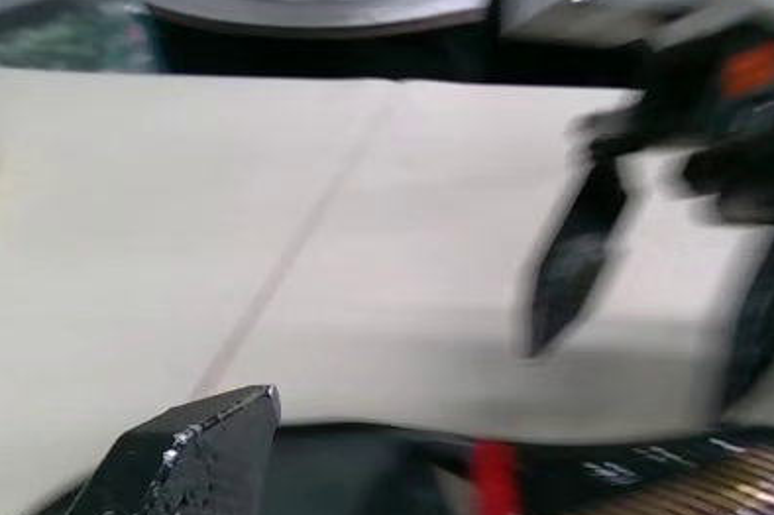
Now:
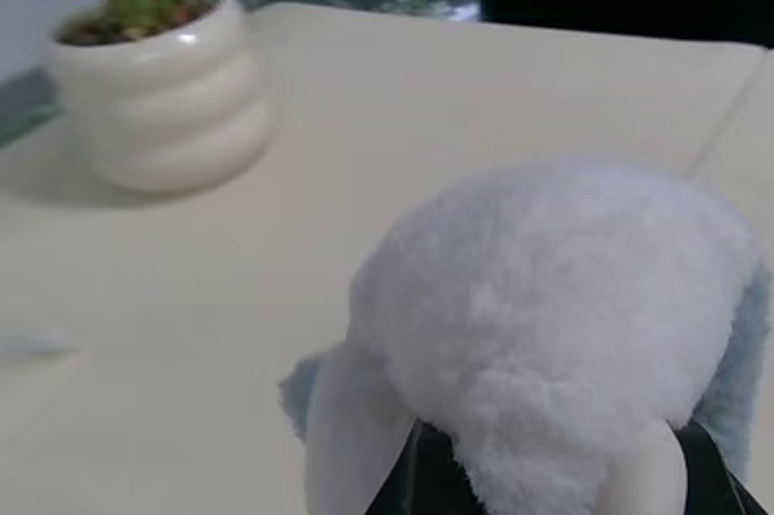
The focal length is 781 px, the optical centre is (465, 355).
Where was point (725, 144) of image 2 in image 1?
[371, 142]
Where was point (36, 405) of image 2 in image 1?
out of view
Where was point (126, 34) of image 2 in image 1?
out of view
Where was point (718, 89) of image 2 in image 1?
[363, 109]
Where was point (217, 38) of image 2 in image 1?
out of view
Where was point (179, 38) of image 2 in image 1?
out of view
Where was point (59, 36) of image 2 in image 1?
out of view
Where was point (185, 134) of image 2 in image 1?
out of view
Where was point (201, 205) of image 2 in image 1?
out of view
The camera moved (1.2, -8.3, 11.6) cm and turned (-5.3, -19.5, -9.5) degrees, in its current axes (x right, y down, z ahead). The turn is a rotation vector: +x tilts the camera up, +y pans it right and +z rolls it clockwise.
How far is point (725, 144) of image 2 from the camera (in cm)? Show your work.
Same point in image 1: (371, 142)
Lens distortion: small
Without the rotation = (371, 142) rotated by (5.3, 19.5, 9.5) degrees = (686, 65)
Disparity in y = 65 − 144 = -79 px
Pixels from centre = 65 − 355 = -290 px
Depth = (focal length × move down − pixels from centre × move ahead) ÷ disparity = (781 × (-8.3) − (-290) × 11.6) ÷ (-79) = (-6482.3 − (-3364)) ÷ (-79) = -3118.3 ÷ (-79) = 39.5 cm
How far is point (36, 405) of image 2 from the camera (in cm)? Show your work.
Same point in image 1: out of view, so can't triangulate
Depth by eye ≈ 29.6 cm
